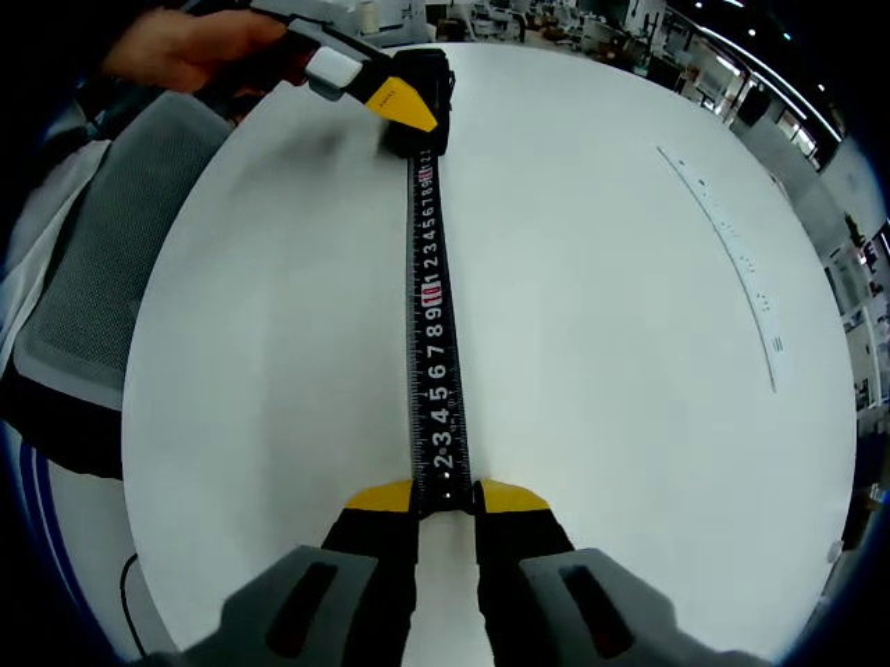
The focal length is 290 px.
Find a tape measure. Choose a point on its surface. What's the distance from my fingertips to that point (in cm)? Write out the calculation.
Where the fingertips would meet: at (458, 477), depth: about 12.5 cm
Tape measure: at (442, 485), depth: about 11.0 cm
Forward = object depth - fingertip depth = 11.0 - 12.5 = -1.5 cm
Right of the fingertips: about -0.7 cm
Down from the fingertips: about -0.4 cm
Distance = sqrt(forward^2 + right^2 + down^2) = sqrt((-1.5)^2 + (-0.7)^2 + (-0.4)^2) = 1.7 cm
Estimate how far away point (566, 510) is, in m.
0.122
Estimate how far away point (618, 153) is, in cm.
21.8
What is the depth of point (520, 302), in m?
0.159
